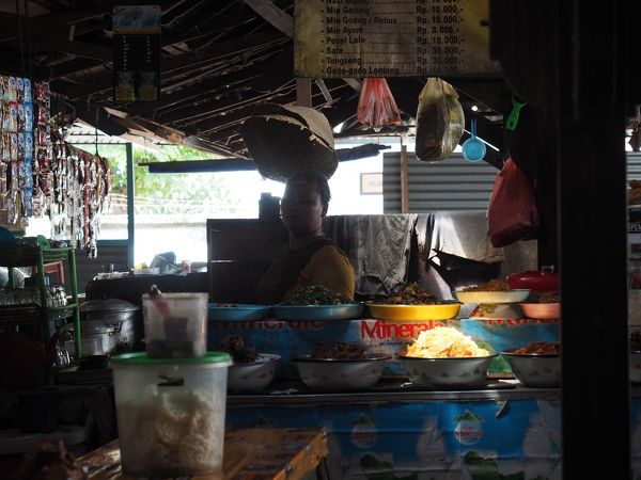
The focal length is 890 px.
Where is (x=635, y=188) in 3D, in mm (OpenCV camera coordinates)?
(2926, -482, 8279)

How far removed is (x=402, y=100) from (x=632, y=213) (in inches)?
111

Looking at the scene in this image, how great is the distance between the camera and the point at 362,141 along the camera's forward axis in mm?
17712

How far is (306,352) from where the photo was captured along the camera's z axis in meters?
5.44

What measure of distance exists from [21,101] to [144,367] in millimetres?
5445

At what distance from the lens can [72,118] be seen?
9288mm

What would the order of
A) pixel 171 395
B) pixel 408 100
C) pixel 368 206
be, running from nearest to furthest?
1. pixel 171 395
2. pixel 408 100
3. pixel 368 206

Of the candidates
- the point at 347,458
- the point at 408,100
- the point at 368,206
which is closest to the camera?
the point at 347,458

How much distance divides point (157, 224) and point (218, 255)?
1345 centimetres

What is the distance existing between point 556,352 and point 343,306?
4.24ft

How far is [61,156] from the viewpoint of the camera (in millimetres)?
9295

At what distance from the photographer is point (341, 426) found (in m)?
4.85

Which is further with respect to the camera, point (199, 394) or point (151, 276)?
point (151, 276)

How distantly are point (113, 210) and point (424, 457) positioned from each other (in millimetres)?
21026

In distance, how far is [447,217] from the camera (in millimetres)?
10656

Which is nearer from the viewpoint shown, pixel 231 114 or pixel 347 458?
pixel 347 458

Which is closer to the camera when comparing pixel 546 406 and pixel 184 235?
pixel 546 406

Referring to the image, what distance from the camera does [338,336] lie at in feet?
17.8

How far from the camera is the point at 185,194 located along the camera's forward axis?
98.4ft

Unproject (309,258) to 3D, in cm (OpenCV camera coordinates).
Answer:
(-9, 14, 674)

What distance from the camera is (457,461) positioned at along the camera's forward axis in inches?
192

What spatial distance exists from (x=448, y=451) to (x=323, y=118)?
12.1ft

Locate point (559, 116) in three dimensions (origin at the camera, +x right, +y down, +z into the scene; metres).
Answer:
(0.76, -0.39, 2.83)
